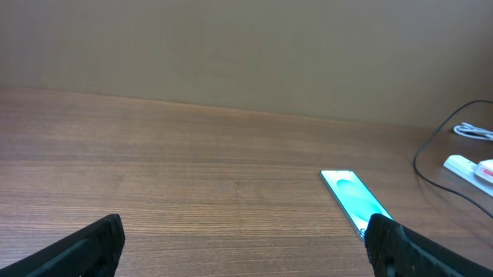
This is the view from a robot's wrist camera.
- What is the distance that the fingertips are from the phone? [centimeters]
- 34.8 centimetres
